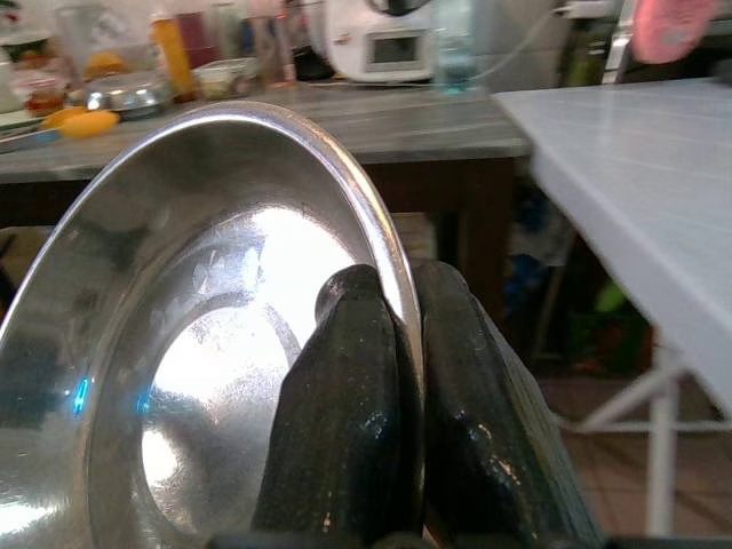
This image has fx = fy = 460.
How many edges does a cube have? A cube has 12 edges.
distance camera the point at (x=602, y=237) 35.7 cm
The point at (x=463, y=307) is how far from the camera? 7.6 cm
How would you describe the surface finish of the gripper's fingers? They are dark and smooth, with a slight gloss.
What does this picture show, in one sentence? A dark two-fingered gripper holds a shiny round metal dish by its rim in a cluttered kitchen, with a grey counter behind it and a white table to the right.
Quick check: how far is the steel bowl at (x=170, y=388) from the point at (x=468, y=265)? 52.5 cm
how far away is the point at (x=468, y=265) from the camera in this shot 63.7 cm
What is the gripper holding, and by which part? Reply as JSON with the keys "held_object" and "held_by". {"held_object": "shiny metal dish", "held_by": "rim"}
